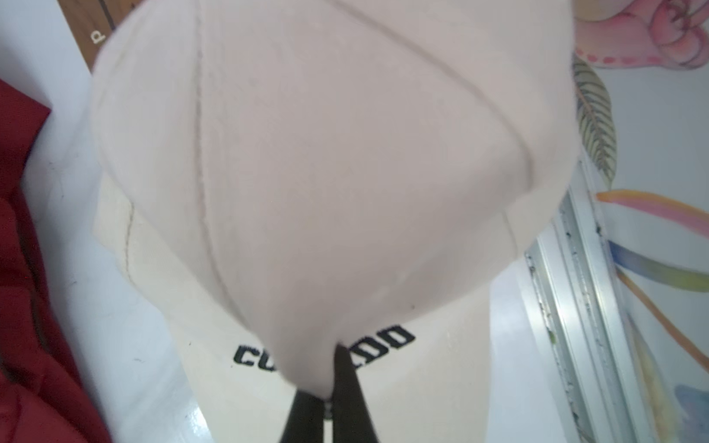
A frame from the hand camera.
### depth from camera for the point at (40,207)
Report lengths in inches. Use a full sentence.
Measured from the camera, the point at (40,207) is 5.8 in away.

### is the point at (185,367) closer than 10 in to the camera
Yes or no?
yes

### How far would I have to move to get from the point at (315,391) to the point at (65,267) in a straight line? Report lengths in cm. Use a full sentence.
The point at (315,391) and the point at (65,267) sit about 17.6 cm from each other.

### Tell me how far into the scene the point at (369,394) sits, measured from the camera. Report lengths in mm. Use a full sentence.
The z-distance from the camera to the point at (369,394) is 133 mm.

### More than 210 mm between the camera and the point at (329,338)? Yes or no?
no

